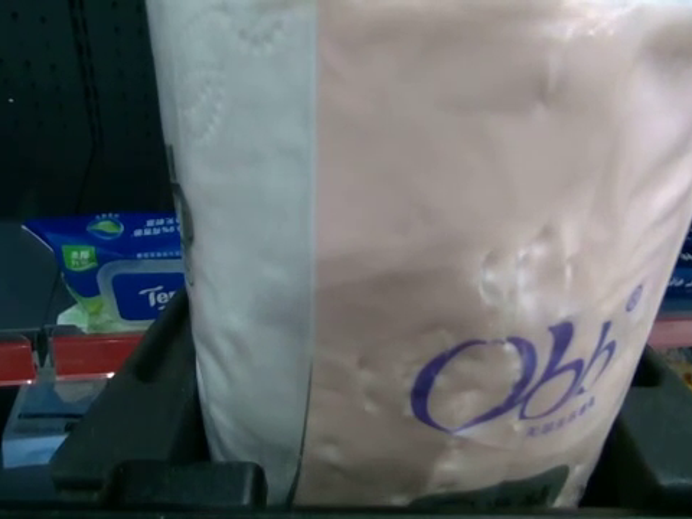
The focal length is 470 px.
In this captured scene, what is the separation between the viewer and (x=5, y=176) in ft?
1.636

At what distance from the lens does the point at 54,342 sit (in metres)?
0.380

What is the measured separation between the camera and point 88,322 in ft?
1.230

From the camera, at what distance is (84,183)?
1.681 ft

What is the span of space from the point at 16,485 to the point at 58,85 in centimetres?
54.7

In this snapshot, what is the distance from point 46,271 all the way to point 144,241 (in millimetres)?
153

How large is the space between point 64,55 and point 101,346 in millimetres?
336

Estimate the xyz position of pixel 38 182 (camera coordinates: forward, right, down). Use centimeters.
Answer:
(50.1, -32.8, -8.2)

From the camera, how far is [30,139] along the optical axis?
1.799 feet

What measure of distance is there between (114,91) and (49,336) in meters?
0.305

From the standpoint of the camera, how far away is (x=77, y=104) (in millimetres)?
547

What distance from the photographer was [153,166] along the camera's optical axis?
1.813 feet

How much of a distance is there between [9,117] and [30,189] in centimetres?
11.9

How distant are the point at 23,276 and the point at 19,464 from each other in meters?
0.418

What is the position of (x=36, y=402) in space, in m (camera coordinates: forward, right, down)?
(0.697, -0.459, 0.213)

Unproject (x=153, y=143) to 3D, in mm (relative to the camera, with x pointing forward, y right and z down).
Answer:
(579, -236, -142)

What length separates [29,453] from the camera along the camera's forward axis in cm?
67.1

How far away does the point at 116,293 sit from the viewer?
0.355 metres
